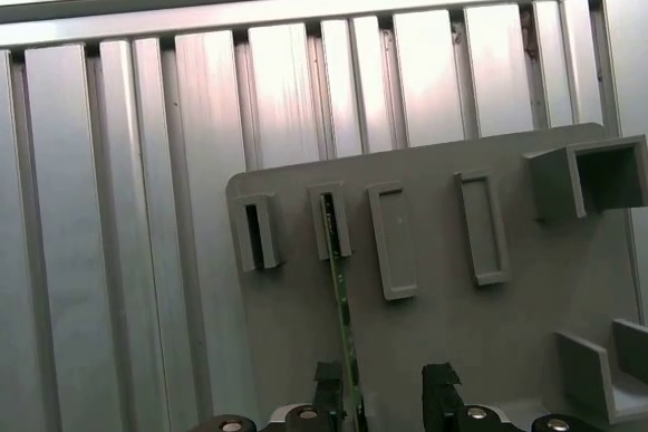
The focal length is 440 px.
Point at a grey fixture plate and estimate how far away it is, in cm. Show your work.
Pixel: (555, 277)
Opposite edges: (249, 335), (632, 278)
Apparent size = √((632 - 249)² + (335 - 278)²) = 387 px
True size ≈ 20.6 cm
Depth = focal length · true size / apparent size = 440 · 20.6 / 387 = 23.4 cm
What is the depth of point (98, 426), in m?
0.230
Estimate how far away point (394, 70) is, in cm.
24.5
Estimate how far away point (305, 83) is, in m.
0.240
